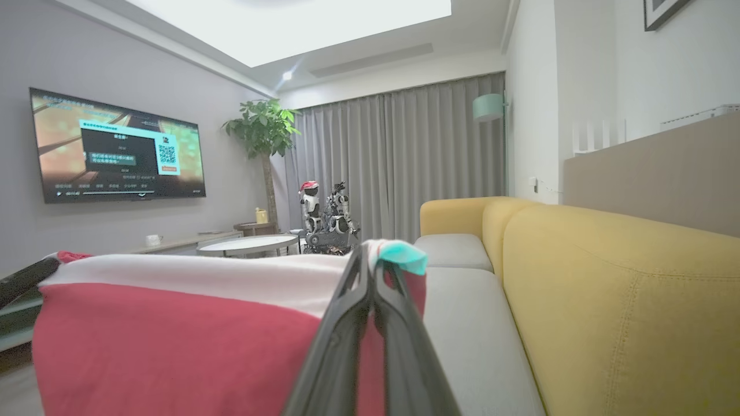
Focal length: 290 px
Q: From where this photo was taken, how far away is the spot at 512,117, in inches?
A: 112
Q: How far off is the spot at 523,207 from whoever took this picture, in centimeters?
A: 145
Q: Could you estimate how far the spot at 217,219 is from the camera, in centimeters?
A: 304
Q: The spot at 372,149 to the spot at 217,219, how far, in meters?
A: 2.09
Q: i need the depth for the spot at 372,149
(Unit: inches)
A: 151
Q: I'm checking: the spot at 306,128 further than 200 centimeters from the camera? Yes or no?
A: Yes.
